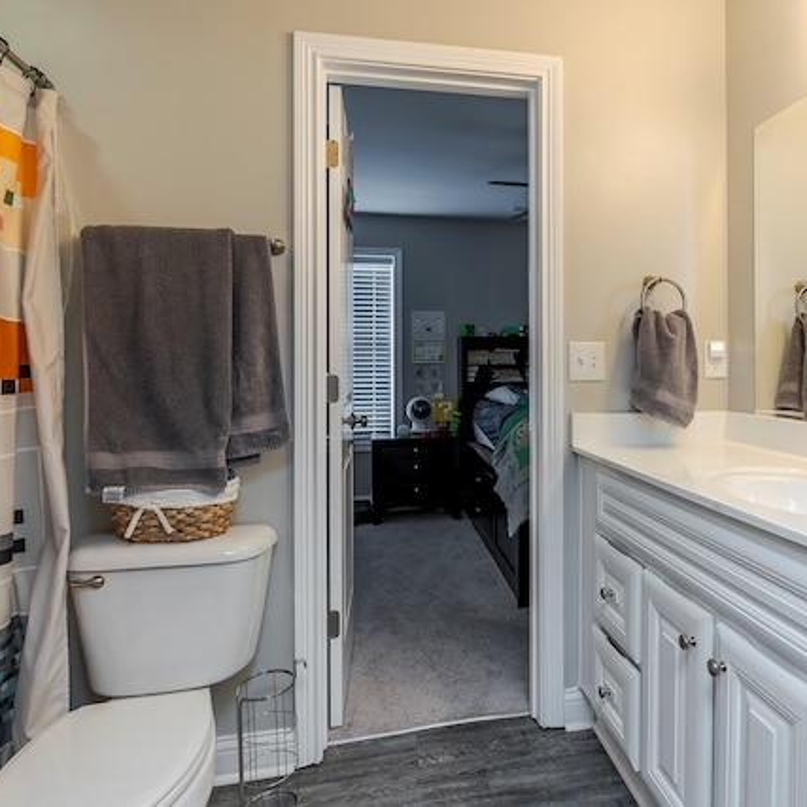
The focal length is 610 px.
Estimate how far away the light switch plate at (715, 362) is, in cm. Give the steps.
Opposite edges: (715, 339), (715, 379)
True span ≈ 12.9 cm
Span in pixels = 379 - 339 = 40 px
Depth = focal length * true span / span in pixels = 610 * 12.9 / 40 = 196.7 cm
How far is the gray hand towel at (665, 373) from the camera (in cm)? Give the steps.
Opposite edges: (681, 309), (676, 426)
True span ≈ 34.3 cm
Span in pixels = sqrt((681 - 676)^2 + (426 - 309)^2) = 117 px
Depth = focal length * true span / span in pixels = 610 * 34.3 / 117 = 178.8 cm
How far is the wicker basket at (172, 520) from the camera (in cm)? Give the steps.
Opposite edges: (111, 525), (233, 522)
True span ≈ 29.3 cm
Span in pixels = sqrt((233 - 111)^2 + (525 - 522)^2) = 122 px
Depth = focal length * true span / span in pixels = 610 * 29.3 / 122 = 146.5 cm
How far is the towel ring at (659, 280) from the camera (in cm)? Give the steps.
Opposite edges: (640, 294), (686, 294)
True span ≈ 14.2 cm
Span in pixels = 686 - 640 = 46 px
Depth = focal length * true span / span in pixels = 610 * 14.2 / 46 = 188.3 cm
